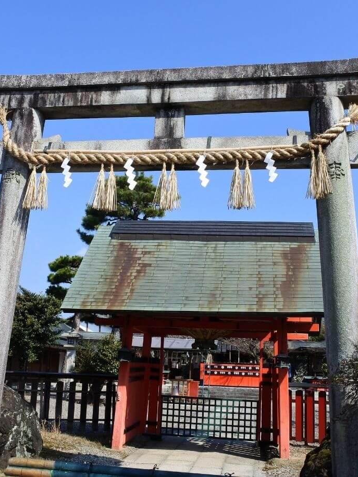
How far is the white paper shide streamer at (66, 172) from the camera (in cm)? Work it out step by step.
Opposite edges: (65, 158), (68, 187)
Physical size ≈ 28.3 cm
Size in the image = √((68 - 65)² + (187 - 158)²) = 29 px
Focal length ≈ 510 px
Depth = focal length · physical size / size in the image = 510 · 28.3 / 29 = 497.7 cm
